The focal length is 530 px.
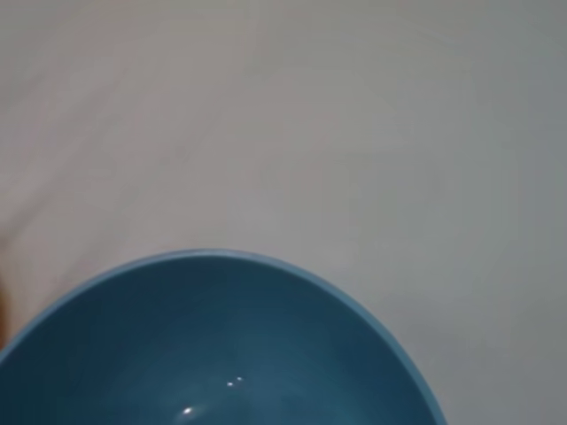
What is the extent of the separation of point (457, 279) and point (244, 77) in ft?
0.689

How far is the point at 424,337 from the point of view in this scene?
0.799 ft

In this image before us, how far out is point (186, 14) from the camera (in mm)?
444

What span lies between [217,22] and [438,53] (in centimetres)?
17.7

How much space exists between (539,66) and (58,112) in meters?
0.328

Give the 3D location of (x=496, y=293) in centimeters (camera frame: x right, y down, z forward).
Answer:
(9.6, 3.7, 25.1)

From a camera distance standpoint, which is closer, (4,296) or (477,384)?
(477,384)

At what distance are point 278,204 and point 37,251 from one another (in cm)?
14.3

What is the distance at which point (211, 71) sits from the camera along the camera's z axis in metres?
0.393

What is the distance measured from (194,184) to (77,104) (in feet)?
0.444

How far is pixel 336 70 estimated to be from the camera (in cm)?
36.9

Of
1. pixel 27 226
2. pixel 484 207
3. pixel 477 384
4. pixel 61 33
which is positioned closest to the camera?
pixel 477 384

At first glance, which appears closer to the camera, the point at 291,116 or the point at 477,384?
the point at 477,384

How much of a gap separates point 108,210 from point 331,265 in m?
0.144

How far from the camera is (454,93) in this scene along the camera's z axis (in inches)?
13.20

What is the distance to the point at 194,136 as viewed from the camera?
0.353 meters

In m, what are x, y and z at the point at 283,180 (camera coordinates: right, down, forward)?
(-0.003, -0.020, 0.316)

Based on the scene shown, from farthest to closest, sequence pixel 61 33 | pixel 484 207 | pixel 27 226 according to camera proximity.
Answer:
pixel 61 33 > pixel 27 226 > pixel 484 207

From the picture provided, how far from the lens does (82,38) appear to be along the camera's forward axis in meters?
0.450

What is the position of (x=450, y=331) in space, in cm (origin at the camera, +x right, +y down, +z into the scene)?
(7.3, 5.3, 24.3)

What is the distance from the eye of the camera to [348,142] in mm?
326

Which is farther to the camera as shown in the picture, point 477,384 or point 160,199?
point 160,199

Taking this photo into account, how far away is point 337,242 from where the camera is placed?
283 mm
